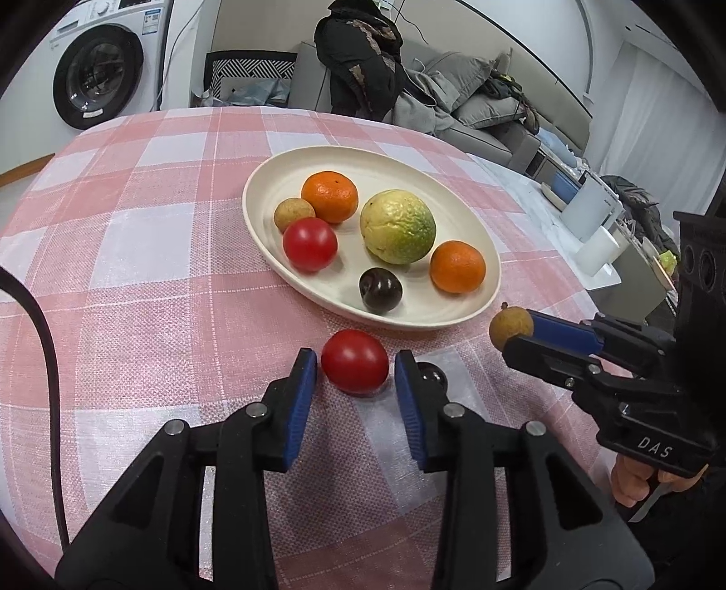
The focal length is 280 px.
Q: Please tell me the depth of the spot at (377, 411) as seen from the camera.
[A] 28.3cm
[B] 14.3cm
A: [B] 14.3cm
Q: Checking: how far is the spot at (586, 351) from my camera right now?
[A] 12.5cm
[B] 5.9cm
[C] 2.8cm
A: [A] 12.5cm
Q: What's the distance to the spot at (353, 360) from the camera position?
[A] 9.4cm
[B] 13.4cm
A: [B] 13.4cm
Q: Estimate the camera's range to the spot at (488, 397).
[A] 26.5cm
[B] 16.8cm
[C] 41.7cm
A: [B] 16.8cm
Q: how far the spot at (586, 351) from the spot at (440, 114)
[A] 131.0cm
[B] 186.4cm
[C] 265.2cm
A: [A] 131.0cm
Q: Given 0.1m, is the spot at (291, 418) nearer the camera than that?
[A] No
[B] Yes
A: [B] Yes
